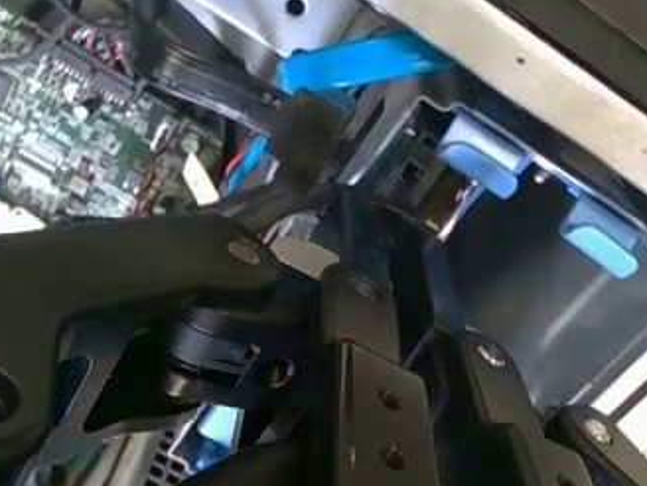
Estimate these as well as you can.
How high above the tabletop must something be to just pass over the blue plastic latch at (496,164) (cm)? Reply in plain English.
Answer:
It reaches 15.5 centimeters.
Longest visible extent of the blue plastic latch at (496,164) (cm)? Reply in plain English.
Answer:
Maybe 1.5 centimeters.
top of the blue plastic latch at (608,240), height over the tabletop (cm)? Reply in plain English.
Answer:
It reaches 15.5 centimeters.
